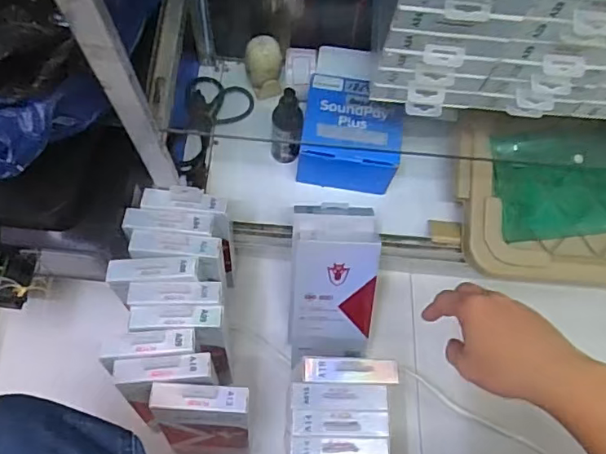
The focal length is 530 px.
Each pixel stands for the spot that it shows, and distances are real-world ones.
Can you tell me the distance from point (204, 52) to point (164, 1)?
0.739ft

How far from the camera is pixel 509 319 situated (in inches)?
17.03

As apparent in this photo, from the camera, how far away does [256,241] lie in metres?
0.720

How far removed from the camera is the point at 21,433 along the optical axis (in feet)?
1.226

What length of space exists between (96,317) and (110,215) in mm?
274

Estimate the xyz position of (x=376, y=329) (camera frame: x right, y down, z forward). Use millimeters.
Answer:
(107, 151, 785)

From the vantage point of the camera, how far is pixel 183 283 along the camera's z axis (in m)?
0.583

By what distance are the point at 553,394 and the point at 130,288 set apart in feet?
1.384

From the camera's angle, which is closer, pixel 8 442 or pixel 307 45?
pixel 8 442

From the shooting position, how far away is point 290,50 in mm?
754

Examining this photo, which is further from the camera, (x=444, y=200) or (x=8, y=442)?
(x=444, y=200)

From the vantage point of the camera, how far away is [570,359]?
0.395 m

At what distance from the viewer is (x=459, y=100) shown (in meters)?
0.546

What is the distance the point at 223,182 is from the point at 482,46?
420 millimetres

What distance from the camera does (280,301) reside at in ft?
2.498

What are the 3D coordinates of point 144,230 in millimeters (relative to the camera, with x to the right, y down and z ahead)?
(-183, 4, 605)

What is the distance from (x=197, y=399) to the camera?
1.789 ft

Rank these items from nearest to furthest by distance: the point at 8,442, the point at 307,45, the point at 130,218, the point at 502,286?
the point at 8,442 → the point at 130,218 → the point at 307,45 → the point at 502,286

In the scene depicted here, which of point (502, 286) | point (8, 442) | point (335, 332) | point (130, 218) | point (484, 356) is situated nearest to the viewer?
point (8, 442)

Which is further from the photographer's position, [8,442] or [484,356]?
[484,356]

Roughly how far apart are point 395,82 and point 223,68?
39.2cm

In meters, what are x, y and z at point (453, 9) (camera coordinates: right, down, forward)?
(0.115, -0.168, 0.418)

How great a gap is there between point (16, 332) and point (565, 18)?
0.763m
